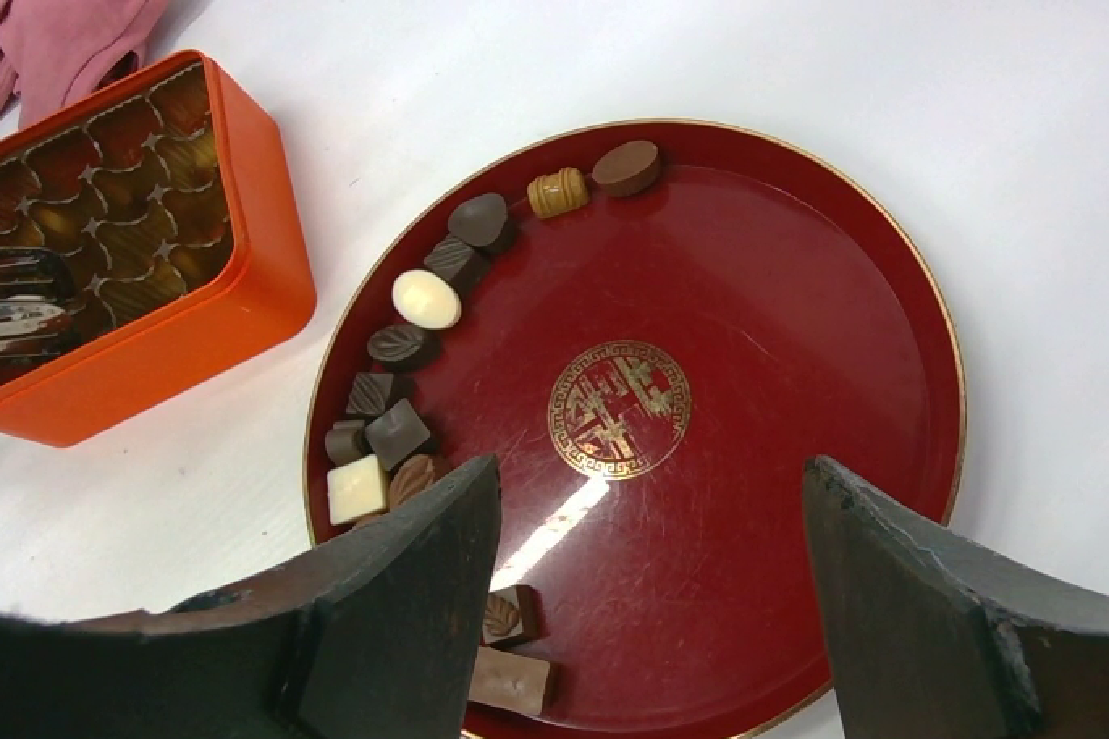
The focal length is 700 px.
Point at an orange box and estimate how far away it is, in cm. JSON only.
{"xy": [168, 364], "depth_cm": 37.2}
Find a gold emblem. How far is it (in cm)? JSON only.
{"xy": [618, 408], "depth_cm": 33.1}
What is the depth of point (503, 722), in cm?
28.0
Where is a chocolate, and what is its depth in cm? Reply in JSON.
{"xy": [425, 298], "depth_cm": 35.6}
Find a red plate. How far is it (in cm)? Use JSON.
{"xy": [750, 372], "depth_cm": 32.3}
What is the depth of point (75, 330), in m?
0.384
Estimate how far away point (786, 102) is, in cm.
38.1
